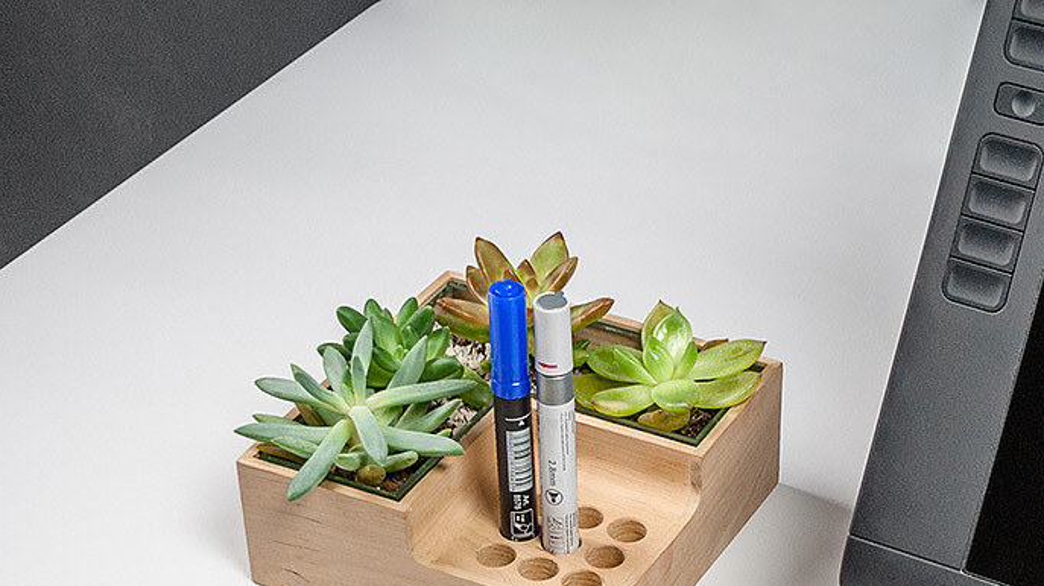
- line length the wooden desk organizer at column 522, row 582 to the white marker at column 555, row 422: 66 millimetres.
